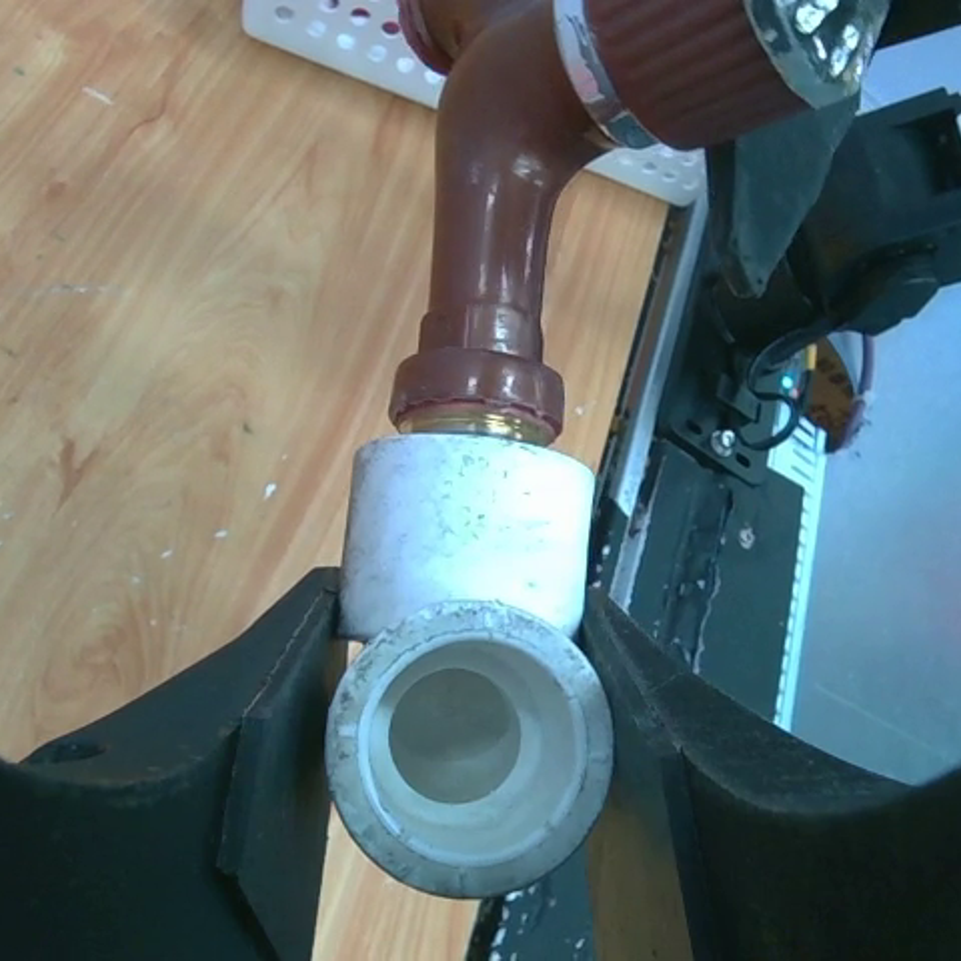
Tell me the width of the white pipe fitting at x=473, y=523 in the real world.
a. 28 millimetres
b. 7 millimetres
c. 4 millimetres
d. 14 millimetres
a. 28 millimetres
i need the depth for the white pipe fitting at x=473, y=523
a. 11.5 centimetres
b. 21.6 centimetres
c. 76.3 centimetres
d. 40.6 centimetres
a. 11.5 centimetres
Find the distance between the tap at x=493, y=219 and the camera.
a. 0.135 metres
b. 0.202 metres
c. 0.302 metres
a. 0.135 metres
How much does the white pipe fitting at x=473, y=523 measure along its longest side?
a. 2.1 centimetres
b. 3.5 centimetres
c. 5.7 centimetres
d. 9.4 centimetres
c. 5.7 centimetres
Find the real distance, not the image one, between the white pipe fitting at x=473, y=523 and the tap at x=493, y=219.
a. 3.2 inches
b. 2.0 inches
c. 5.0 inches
b. 2.0 inches
